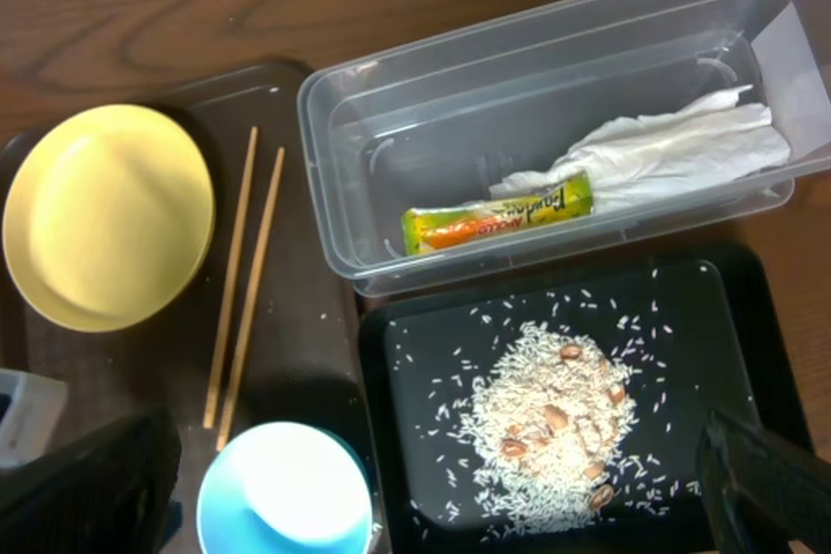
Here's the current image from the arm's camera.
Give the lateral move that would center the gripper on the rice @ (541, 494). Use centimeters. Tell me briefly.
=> 7.5 cm right, roughly.
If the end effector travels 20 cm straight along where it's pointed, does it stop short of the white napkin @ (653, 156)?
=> Yes
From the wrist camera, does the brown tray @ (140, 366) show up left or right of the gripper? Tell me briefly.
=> Left, no doubt.
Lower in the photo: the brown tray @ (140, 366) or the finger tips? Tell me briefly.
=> In the photo, the finger tips appear lower than the brown tray @ (140, 366).
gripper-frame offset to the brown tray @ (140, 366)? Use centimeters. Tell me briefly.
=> You'd move 23.3 cm left, 18.0 cm down and 27.1 cm forward.
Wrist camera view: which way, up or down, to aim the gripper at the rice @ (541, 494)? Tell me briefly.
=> Go down to aim at the rice @ (541, 494).
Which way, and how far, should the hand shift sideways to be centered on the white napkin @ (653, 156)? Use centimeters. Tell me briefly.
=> Should be 15.2 cm right.
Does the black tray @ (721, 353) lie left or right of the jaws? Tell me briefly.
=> I'm going with right.
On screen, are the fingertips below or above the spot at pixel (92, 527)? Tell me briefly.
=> The fingertips appear above the spot at pixel (92, 527) in the image.
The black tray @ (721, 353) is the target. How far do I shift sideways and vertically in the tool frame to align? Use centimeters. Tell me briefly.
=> The gripper should go 19.9 cm right and 13.8 cm down.
